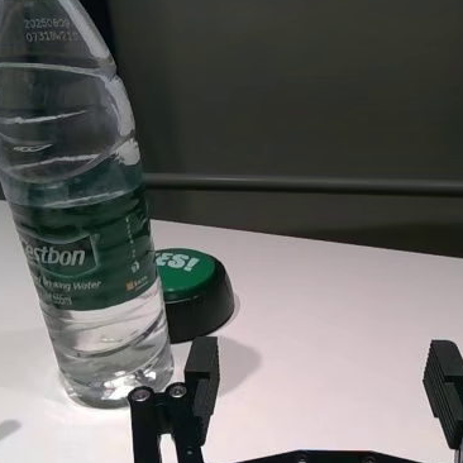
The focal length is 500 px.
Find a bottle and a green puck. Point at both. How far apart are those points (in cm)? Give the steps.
Bottle: pixel (61, 127), depth ≈ 19.7 cm
Green puck: pixel (199, 295), depth ≈ 32.1 cm
Difference across the image ≈ 7.5 cm
Depth difference = 32.1 − 19.7 = 12.4 cm
Straight-line distance = √(difference across the image² + depth difference²) = √(7.5² + 12.4²) = 14.5 cm
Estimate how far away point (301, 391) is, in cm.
29.1
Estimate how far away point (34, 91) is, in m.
0.191
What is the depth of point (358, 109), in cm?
85.5
